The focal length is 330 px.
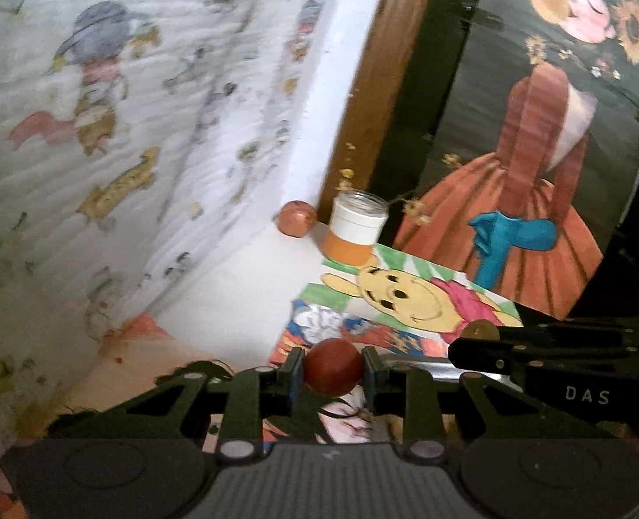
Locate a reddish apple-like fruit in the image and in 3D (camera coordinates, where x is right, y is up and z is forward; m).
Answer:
(296, 219), at (-0.037, 0.067, 0.538)

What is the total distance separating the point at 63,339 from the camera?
0.509ft

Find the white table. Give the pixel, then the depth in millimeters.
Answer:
[242,288], 393 millimeters

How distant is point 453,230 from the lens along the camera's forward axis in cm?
77.6

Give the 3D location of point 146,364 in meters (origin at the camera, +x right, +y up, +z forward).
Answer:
(-0.154, -0.090, 0.248)

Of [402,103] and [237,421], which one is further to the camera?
[402,103]

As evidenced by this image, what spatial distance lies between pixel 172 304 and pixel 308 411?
0.186m

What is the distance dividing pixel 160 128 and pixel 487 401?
0.228 meters

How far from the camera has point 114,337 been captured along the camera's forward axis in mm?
225

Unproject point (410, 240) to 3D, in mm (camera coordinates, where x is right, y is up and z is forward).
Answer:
(235, 51, 819)

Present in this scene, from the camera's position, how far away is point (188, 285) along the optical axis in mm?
362

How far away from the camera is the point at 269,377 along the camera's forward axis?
0.105 m

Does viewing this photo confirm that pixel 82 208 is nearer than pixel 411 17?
Yes

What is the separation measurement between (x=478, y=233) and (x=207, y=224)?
682 mm

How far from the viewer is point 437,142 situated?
0.702 m

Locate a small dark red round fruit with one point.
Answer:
(332, 366)

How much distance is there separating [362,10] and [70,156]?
1.768 ft

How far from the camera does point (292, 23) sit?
29.3 cm

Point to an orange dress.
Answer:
[530, 192]

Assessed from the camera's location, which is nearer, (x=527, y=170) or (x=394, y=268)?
(x=394, y=268)

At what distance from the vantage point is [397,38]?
45.0 cm
